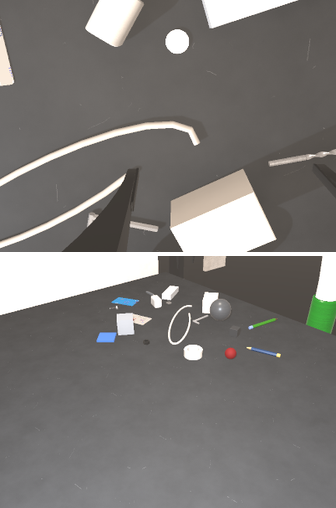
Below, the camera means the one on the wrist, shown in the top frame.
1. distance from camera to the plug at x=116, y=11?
23.5 cm.
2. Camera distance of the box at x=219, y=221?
26.6 cm.
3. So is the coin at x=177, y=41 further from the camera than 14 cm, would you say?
Yes.
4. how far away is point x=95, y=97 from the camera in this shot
28.6 cm.
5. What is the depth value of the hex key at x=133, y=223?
31.5 cm.
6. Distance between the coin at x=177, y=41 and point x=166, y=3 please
3.0 cm.
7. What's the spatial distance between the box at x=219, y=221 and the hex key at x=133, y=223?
8.8 cm.
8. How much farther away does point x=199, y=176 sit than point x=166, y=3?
4.1 cm.
